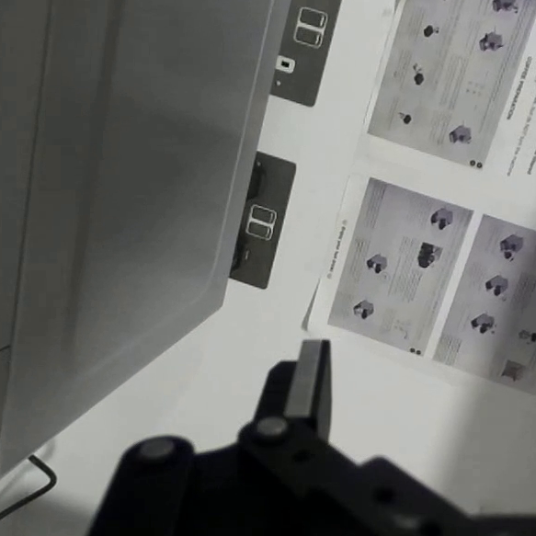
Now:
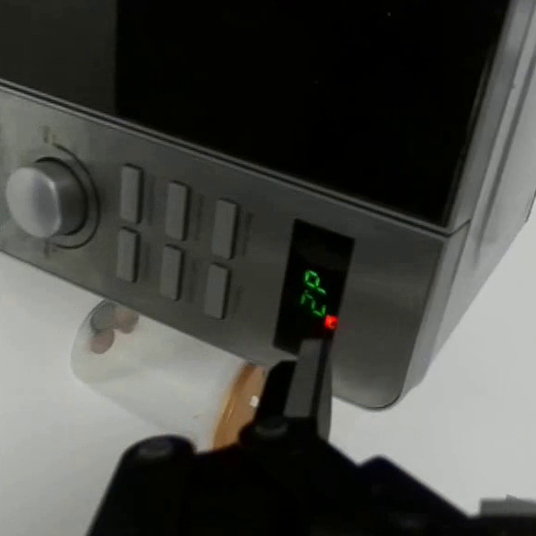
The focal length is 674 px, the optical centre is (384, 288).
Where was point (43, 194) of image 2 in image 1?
out of view
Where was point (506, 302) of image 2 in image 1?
[250, 362]
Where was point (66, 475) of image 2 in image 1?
out of view
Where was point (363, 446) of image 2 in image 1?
hidden
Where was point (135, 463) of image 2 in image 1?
on the gripper
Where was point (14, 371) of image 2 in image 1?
out of view
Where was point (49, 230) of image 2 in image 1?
out of view
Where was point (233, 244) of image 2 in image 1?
out of view
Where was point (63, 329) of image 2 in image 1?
out of view
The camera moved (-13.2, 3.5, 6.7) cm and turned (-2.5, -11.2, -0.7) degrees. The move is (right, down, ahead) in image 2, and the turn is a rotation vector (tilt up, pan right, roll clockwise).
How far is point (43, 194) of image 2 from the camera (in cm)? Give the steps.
Match in image 1: out of view, so can't triangulate
Depth by eye ≈ 27.5 cm
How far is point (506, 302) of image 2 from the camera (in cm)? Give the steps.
Match in image 1: (250, 362)
Lens distortion: small
Without the rotation = (250, 362) rotated by (2.5, 11.2, 0.7) degrees = (383, 330)
Disparity in x = 383 - 506 = -123 px
Pixels from centre = 383 - 384 = -1 px
Depth = (focal length · move right - pixels from centre · move ahead) / disparity = (674 · (-13.2) - (-1) · 6.7) / (-123) = (-8896.8 - (-6.7)) / (-123) = -8890.1 / (-123) = 72.3 cm
